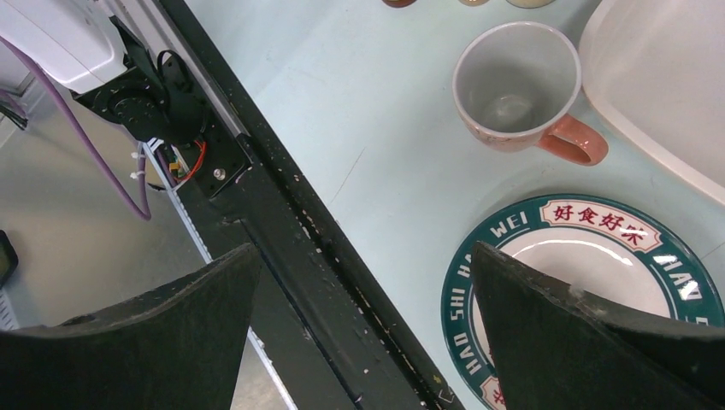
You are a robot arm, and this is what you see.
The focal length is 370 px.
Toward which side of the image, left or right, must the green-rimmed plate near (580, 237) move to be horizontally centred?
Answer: Left.
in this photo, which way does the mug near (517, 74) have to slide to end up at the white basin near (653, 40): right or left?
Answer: Right.
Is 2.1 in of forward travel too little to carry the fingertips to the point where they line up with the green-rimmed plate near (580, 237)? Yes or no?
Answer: Yes.
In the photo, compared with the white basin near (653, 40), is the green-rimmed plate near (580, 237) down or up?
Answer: Down.
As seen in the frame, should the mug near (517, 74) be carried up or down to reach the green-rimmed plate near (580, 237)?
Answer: Down.
